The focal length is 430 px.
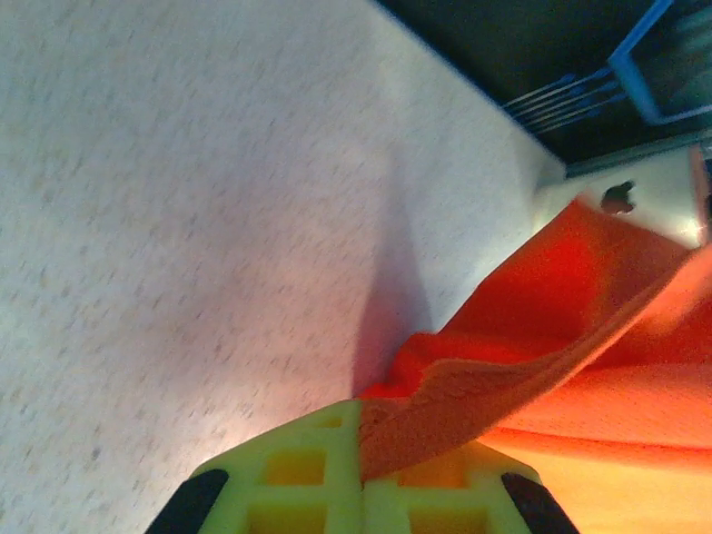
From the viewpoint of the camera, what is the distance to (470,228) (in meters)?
0.52

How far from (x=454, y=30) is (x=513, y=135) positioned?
0.20m

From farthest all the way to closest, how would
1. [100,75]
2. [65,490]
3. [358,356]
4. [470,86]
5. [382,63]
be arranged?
1. [470,86]
2. [382,63]
3. [358,356]
4. [100,75]
5. [65,490]

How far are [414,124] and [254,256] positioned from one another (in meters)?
0.25

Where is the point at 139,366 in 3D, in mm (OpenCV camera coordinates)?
(-122, 56, 242)

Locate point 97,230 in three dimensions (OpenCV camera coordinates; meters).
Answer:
(-0.141, -0.019, 0.235)

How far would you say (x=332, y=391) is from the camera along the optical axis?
340mm

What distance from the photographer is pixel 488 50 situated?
531mm

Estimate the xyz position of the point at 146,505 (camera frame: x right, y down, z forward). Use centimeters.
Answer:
(-11.6, 13.2, 23.6)

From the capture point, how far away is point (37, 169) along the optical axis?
0.22 m

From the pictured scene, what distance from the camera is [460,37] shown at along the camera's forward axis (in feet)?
1.68

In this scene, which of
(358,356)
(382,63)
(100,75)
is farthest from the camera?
(382,63)

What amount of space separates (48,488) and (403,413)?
217mm

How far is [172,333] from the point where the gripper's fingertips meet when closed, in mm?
198

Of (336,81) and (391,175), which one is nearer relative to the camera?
(336,81)

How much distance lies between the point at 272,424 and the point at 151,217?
0.518ft

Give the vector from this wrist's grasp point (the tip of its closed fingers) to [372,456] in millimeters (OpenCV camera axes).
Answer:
(1, -5, -26)

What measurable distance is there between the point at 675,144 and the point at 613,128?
0.374ft

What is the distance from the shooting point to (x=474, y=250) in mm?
521

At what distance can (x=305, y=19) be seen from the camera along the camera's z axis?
14.38 inches

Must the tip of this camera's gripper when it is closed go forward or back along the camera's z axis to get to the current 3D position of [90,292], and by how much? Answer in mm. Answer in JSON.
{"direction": "forward", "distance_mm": 136}

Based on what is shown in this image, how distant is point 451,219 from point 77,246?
1.216 feet

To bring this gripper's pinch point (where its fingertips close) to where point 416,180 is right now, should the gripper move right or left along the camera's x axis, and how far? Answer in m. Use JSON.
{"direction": "right", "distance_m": 0.062}

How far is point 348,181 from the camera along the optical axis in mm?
380

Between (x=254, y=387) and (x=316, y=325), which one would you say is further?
(x=316, y=325)

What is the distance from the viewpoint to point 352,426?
7.6 centimetres
